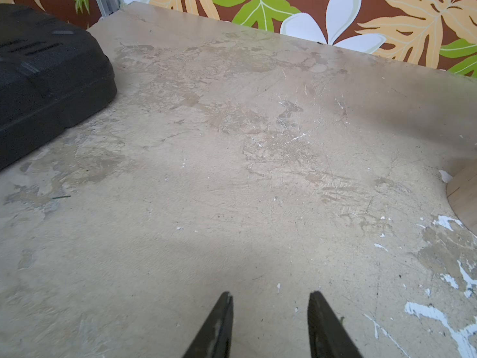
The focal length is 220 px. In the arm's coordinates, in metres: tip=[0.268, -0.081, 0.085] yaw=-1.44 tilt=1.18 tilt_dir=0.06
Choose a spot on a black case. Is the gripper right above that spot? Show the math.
Black case: at (38, 77)
Spot straight below the gripper: (253, 332)
Offset right in the image ≈ -0.201 m
Offset up in the image ≈ 0.162 m
Image right, in the arm's axes = (cos(yaw), sin(yaw)) = (cos(-1.44), sin(-1.44)) = (0.130, -0.991)
Image up, in the arm's axes = (-sin(yaw), cos(yaw)) = (0.991, 0.130)
Move = offset right × image right + offset up × image up = -0.201 × (0.130, -0.991) + 0.162 × (0.991, 0.130) = (0.134, 0.220) m
Target = tip + move = (0.268, -0.081) + (0.134, 0.220) = (0.402, 0.139) m
Distance to move = √(0.134² + 0.220²) = 0.258 m
Lined up (within 0.02 m)? 0.258 ≥ 0.02, so no
